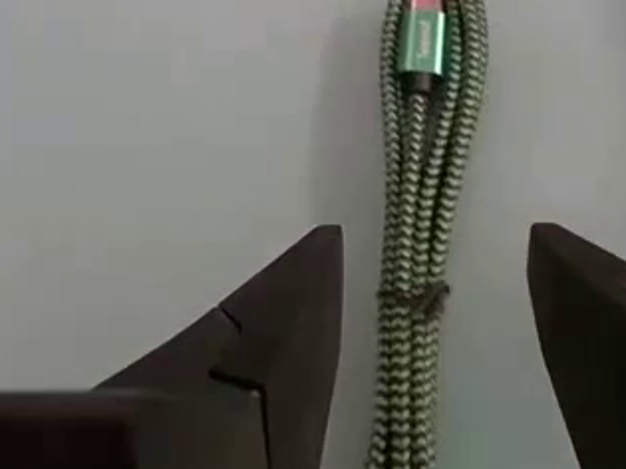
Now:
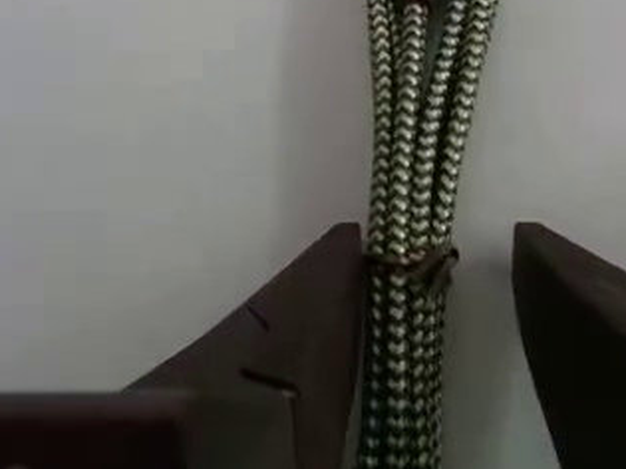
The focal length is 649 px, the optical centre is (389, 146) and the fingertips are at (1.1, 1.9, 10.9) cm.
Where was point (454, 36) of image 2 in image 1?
[447, 120]
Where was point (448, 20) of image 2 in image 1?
[443, 105]
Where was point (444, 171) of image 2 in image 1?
[438, 227]
